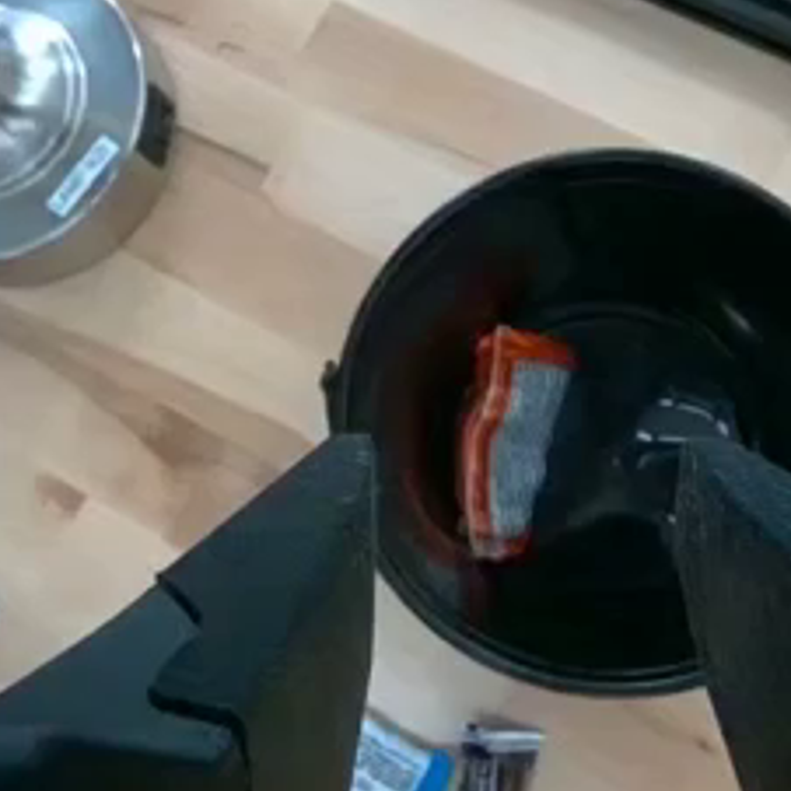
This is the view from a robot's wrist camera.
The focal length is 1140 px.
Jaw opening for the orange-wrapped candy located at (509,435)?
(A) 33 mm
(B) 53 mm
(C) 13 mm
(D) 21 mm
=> (A) 33 mm
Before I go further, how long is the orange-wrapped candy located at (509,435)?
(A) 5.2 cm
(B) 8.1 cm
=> (B) 8.1 cm
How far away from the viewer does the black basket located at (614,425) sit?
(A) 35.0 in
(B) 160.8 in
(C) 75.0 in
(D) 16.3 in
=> (D) 16.3 in
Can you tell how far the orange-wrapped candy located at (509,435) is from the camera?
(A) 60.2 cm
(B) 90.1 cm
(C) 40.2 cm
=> (C) 40.2 cm
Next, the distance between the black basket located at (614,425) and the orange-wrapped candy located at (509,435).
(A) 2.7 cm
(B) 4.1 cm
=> (B) 4.1 cm
